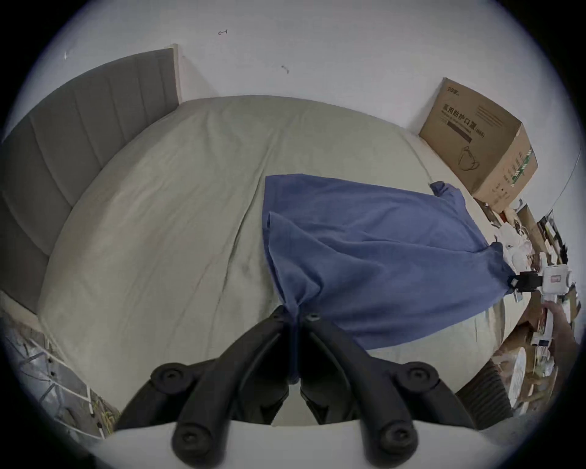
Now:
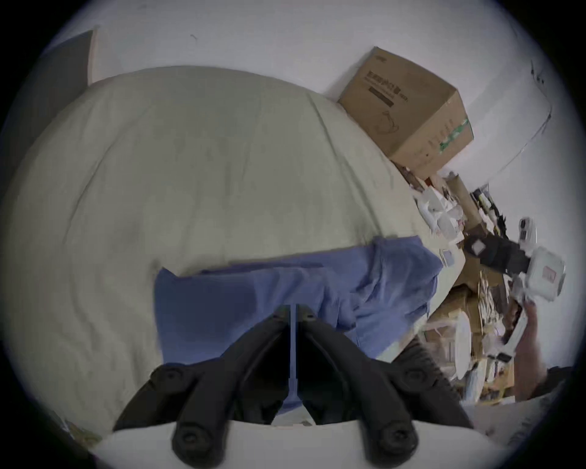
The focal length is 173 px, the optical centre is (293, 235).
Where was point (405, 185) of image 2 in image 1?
[487, 222]
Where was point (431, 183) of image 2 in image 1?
[505, 217]
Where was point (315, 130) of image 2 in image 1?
[420, 174]
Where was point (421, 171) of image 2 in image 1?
[497, 205]
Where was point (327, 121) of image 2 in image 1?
[423, 162]
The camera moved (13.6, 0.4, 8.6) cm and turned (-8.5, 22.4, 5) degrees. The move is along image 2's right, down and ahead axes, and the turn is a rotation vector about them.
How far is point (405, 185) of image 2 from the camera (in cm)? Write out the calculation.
Match in image 1: (487, 222)
Lens distortion: too large to triangulate
Depth by eye ≈ 58.8 cm
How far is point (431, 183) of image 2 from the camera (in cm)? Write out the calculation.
Match in image 1: (505, 217)
Lens distortion: too large to triangulate
Depth by eye ≈ 87.6 cm
